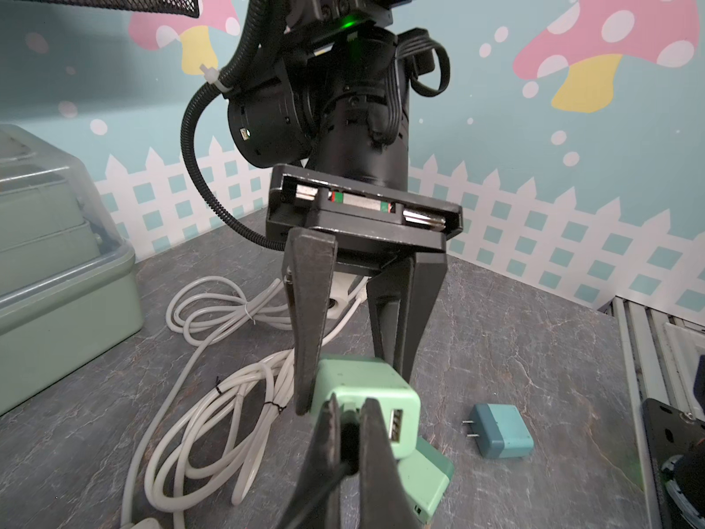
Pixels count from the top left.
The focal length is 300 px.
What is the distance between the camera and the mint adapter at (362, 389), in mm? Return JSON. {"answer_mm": 104}
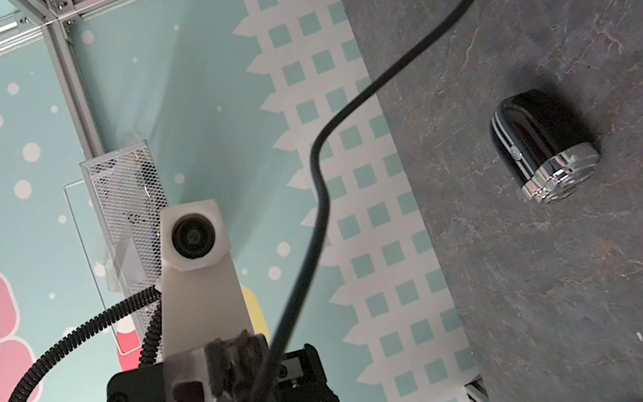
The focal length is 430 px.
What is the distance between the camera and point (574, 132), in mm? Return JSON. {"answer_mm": 317}
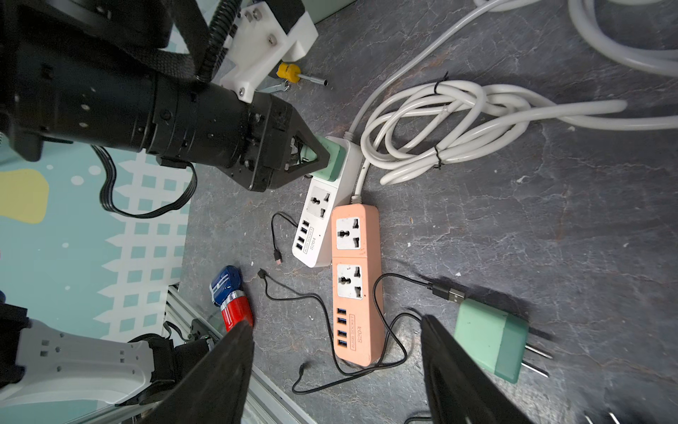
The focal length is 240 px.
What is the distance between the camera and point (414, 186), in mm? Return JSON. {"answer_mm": 262}
